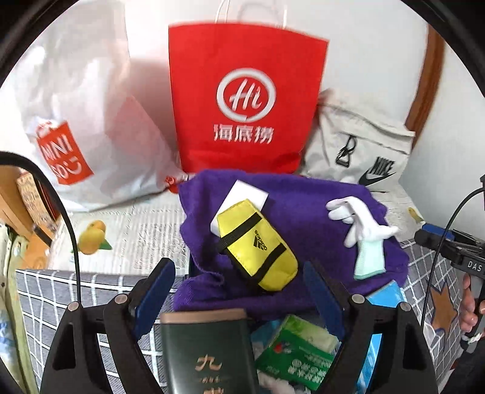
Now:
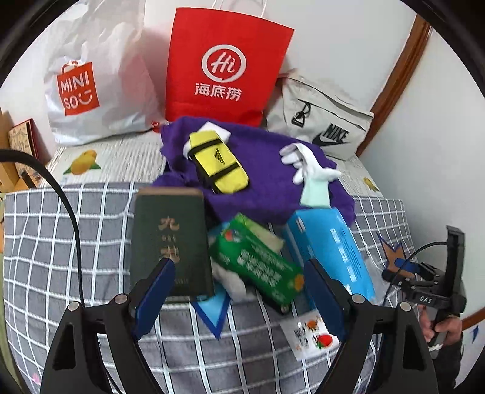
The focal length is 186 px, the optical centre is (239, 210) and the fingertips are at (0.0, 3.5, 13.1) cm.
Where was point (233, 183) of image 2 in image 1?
[281, 278]
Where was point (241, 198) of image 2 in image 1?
[290, 294]
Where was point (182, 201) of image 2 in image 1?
[221, 328]
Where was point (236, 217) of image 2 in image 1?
[286, 321]
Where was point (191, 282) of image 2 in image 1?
out of view
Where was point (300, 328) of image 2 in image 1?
out of view
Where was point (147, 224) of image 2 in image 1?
[181, 365]
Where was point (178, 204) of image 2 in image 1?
[217, 333]
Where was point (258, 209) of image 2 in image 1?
[310, 306]
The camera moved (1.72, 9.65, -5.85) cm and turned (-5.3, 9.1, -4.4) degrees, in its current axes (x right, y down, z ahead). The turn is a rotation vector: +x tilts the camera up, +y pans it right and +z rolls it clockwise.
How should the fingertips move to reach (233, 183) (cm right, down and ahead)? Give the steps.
Match in image 1: (281, 278)
Lens distortion: small
Without the rotation = (281, 278) rotated by (5.3, -9.1, 4.4) degrees = (246, 260)
Disparity in y = 260 − 183 = 77 px
Pixels from centre = 260 − 210 = 50 px
Depth = (focal length × move down − pixels from centre × move ahead) / disparity = (186 × 9.65 − 50 × (-5.85)) / 77 = (1794.9 − (-292.5)) / 77 = 2087.4 / 77 = 27.1 cm
Right of the camera = (x − centre x) × depth / focal length = (233 − 239) × 27.1 / 186 = -0.9 cm
Down from the camera = (y − centre y) × depth / focal length = (183 − 210) × 27.1 / 186 = -3.9 cm
From the fingertips = (right, down, depth) − fingertips = (-0.9, -3.9, 27.1) − (0.0, 3.5, 13.1) = (-0.9, -7.4, 14.0) cm
If I closed now, would that point be between the fingertips? no
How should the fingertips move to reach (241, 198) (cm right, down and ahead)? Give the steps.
Match in image 1: (290, 294)
Lens distortion: too large to triangulate
Depth ≈ 24.6 cm
Right of the camera = (x − centre x) × depth / focal length = (241 − 239) × 24.6 / 186 = 0.3 cm
Down from the camera = (y − centre y) × depth / focal length = (198 − 210) × 24.6 / 186 = -1.6 cm
From the fingertips = (right, down, depth) − fingertips = (0.3, -1.6, 24.6) − (0.0, 3.5, 13.1) = (0.3, -5.1, 11.5) cm
If I closed now, would that point be between the fingertips? no
